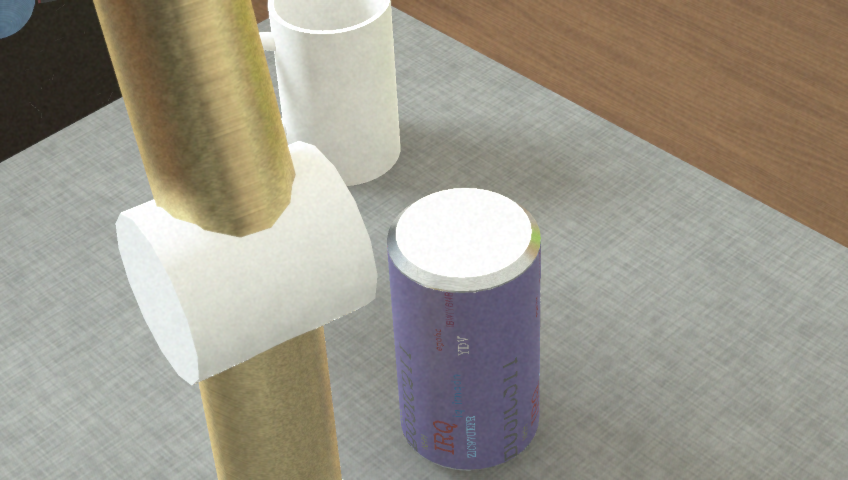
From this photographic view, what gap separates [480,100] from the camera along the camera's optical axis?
3.058ft

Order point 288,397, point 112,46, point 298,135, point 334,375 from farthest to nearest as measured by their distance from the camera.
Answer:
point 298,135
point 334,375
point 288,397
point 112,46

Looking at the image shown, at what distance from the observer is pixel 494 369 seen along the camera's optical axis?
0.669 m

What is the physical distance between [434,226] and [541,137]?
256mm

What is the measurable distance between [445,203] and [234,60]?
0.656 feet

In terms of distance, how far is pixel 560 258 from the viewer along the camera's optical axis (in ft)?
2.699

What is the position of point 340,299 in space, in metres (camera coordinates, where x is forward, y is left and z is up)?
(0.530, 0.029, -0.021)

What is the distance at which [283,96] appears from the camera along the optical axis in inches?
33.69

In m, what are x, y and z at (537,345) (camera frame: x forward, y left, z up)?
(0.688, -0.051, -0.047)

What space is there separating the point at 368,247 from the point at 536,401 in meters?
0.211

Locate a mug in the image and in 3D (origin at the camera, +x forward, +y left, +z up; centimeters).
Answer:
[338,81], at (82.8, 4.6, 8.5)

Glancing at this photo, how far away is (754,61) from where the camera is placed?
229.5 cm

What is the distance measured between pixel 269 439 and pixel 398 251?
0.119 m

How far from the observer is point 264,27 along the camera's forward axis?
100.2 cm

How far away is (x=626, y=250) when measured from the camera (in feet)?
2.707

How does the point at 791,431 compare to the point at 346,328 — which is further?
the point at 346,328

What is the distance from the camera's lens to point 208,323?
503 millimetres

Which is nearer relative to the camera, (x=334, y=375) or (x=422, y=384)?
(x=422, y=384)
